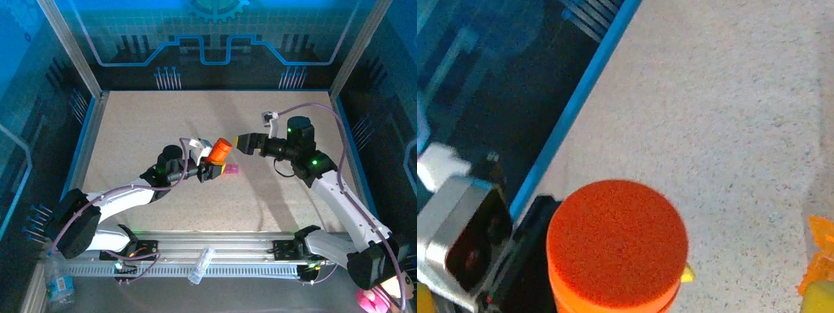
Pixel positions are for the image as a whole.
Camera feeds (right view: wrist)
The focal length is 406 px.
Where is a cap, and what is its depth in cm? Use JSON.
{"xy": [615, 242], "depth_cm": 14.0}
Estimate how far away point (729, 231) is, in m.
0.417
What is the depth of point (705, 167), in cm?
47.9
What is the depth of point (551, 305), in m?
0.219
